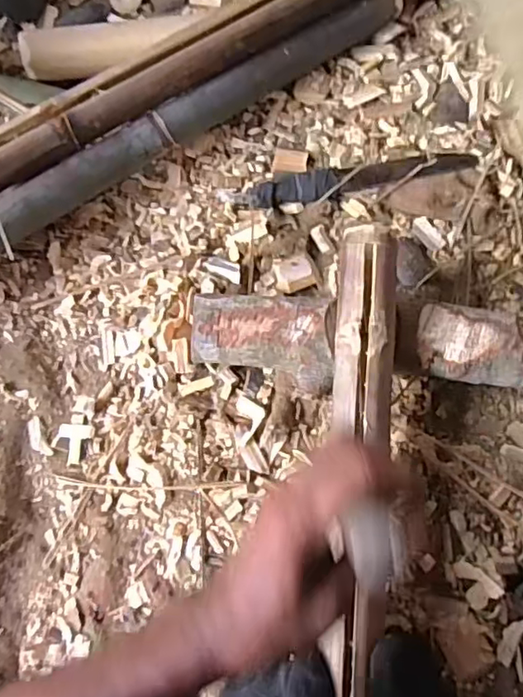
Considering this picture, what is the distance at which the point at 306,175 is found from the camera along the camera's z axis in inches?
25.70

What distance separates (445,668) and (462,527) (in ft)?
0.41

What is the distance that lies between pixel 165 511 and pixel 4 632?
179 mm

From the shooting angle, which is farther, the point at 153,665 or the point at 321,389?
the point at 321,389

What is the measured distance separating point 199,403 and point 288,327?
0.12 metres

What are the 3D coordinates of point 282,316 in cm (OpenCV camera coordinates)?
(2.1, -3.2, 57.1)

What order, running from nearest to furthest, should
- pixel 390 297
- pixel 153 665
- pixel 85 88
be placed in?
1. pixel 153 665
2. pixel 390 297
3. pixel 85 88

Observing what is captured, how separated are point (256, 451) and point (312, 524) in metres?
0.29

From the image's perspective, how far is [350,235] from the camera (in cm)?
55.0

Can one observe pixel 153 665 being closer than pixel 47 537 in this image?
Yes

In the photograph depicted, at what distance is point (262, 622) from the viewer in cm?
31.2

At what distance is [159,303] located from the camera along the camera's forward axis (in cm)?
63.3

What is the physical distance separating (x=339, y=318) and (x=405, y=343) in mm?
69

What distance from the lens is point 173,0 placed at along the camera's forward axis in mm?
742

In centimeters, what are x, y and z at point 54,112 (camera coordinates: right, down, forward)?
(-20.5, -23.5, 59.0)

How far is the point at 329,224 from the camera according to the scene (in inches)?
25.95

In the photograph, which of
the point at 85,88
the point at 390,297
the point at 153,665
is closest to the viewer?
the point at 153,665

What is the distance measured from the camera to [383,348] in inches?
20.94

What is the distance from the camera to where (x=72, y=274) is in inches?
25.77

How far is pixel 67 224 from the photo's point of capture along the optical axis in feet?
2.19

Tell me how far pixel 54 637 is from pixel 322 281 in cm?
43.7

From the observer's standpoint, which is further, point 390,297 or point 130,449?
point 130,449

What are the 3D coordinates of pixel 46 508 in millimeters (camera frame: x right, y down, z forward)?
(-212, 157, 597)
